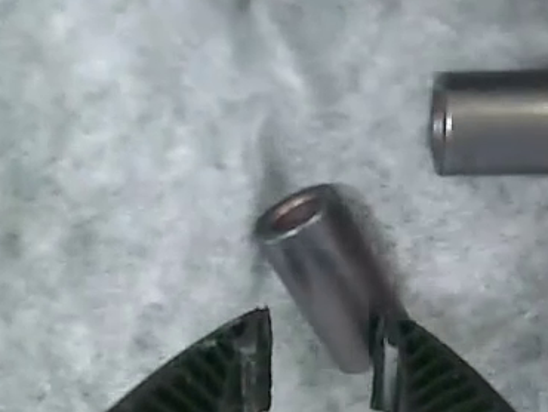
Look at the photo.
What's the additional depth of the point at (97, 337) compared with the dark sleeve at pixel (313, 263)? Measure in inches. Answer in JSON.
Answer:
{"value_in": 1.1}
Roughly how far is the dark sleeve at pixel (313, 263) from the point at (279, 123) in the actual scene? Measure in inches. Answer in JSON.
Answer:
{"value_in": 1.2}
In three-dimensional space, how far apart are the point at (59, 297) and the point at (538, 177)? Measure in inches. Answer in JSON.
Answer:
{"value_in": 4.3}
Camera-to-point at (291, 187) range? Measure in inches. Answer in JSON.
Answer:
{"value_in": 5.6}
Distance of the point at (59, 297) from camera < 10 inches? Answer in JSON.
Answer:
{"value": true}
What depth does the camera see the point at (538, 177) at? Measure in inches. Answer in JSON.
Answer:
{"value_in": 5.5}
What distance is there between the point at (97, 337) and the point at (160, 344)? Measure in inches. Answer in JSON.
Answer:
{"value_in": 0.6}
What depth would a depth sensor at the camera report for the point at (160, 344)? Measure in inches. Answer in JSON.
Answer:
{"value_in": 6.3}
